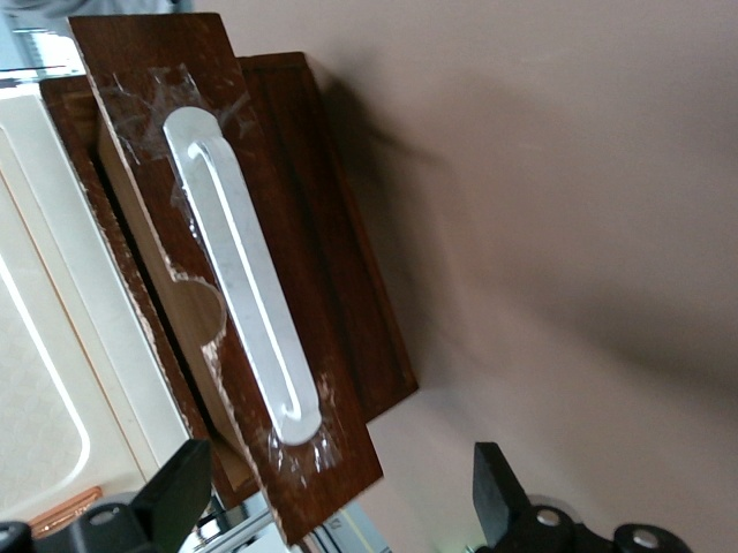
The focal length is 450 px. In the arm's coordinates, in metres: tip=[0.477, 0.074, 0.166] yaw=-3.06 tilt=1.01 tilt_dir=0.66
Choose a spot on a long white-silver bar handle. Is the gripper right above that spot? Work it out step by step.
Long white-silver bar handle: pixel (248, 278)
Spot straight below the gripper: (600, 260)
Offset right in the picture ≈ -0.111 m
Offset up in the picture ≈ -0.004 m
Picture right, in the arm's axes = (cos(yaw), sin(yaw)) = (cos(-3.06), sin(-3.06)) = (-0.997, -0.082)
Picture up, in the arm's axes = (-sin(yaw), cos(yaw)) = (0.082, -0.997)
Move = offset right × picture right + offset up × picture up = -0.111 × (-0.997, -0.082) + (-0.004) × (0.082, -0.997) = (0.110, 0.013) m
New position = tip + move = (0.477, 0.074) + (0.110, 0.013) = (0.587, 0.087) m
Length of the move = √(0.110² + 0.013²) = 0.111 m
Lined up (within 0.02 m)? 0.111 ≥ 0.02, so no
